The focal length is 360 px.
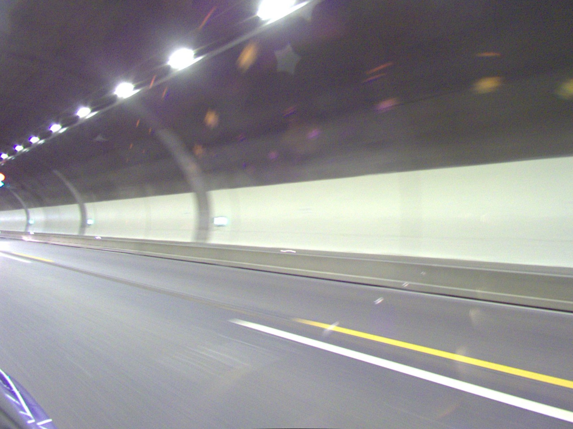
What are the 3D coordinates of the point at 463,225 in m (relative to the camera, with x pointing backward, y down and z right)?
(-11.44, 0.36, 5.77)

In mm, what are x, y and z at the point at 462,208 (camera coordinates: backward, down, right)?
(-11469, -184, 5775)

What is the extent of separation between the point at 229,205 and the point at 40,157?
2155 centimetres

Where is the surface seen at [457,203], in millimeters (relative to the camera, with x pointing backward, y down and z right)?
(-11558, -335, 5641)

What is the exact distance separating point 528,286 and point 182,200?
66.4 ft

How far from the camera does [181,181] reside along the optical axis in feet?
72.1

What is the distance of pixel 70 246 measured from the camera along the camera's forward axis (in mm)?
20595

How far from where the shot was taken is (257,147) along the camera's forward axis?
16.4 metres

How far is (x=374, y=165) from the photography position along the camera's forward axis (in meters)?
13.2

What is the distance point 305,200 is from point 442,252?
20.7 feet

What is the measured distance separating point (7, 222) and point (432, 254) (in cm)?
6473

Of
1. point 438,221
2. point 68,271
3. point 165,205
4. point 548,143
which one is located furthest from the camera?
point 165,205

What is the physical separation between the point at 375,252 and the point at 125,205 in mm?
21900

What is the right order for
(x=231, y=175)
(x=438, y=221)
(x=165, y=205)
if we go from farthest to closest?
(x=165, y=205)
(x=231, y=175)
(x=438, y=221)

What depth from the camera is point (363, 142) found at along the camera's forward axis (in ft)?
42.5

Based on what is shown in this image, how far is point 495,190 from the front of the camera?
10754mm

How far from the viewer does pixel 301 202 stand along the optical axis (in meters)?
16.1

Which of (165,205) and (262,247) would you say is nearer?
(262,247)

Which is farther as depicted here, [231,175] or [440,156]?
[231,175]

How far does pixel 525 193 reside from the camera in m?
10.2

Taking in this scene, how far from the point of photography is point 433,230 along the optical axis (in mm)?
12085

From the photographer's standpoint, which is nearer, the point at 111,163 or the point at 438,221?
the point at 438,221

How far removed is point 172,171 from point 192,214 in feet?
9.25
